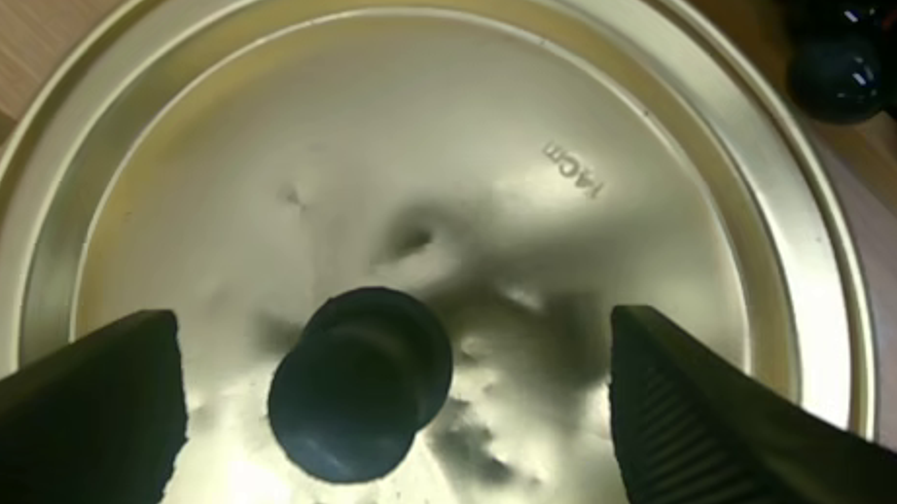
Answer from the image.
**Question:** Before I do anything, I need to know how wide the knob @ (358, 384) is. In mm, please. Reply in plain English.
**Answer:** That'd be about 24 mm.

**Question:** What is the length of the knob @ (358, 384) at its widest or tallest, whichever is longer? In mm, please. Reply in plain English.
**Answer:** Roughly 34 mm at its longest.

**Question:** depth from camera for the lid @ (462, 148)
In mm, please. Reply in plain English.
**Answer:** The depth is 143 mm.

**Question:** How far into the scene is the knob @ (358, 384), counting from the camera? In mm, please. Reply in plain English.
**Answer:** About 113 mm.

